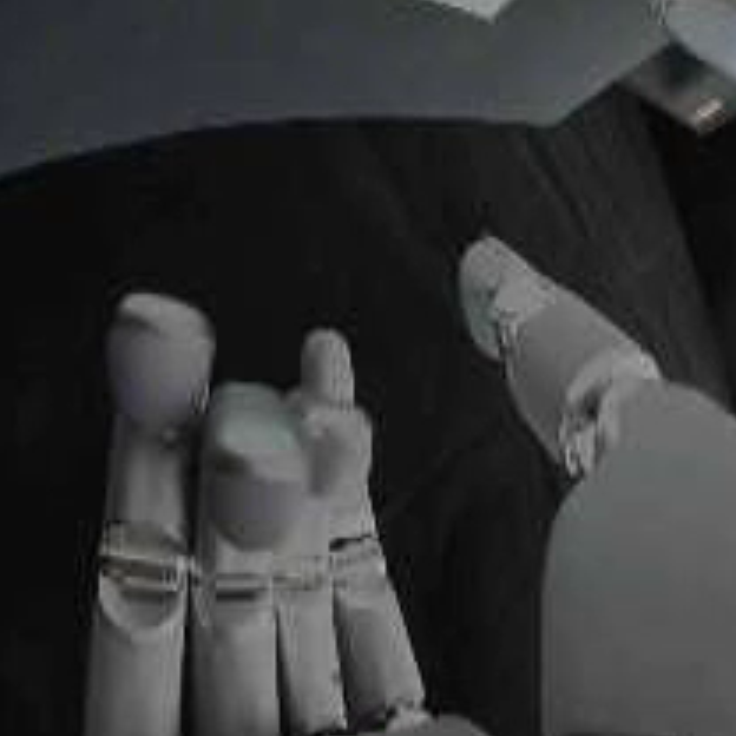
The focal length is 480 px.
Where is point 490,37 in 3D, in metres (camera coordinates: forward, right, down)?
(0.423, 0.111, -0.264)

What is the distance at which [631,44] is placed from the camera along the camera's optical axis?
57.2 cm

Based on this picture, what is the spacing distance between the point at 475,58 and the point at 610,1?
16.8 cm

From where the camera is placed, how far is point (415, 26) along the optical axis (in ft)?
1.176

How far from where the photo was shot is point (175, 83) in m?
0.277

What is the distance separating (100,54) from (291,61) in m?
0.144

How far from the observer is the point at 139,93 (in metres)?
0.264

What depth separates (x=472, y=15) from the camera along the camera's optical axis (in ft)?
1.225

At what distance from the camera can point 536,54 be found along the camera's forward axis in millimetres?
507

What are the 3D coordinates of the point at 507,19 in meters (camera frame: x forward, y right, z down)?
(0.402, 0.123, -0.269)

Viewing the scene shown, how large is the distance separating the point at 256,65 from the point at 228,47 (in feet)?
0.115

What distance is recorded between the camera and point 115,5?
0.198 meters

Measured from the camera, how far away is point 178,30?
9.40 inches

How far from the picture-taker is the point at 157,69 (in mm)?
255

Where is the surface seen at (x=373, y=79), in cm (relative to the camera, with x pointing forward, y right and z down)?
(40.6, 0.1, -20.8)

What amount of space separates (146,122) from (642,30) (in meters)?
0.616
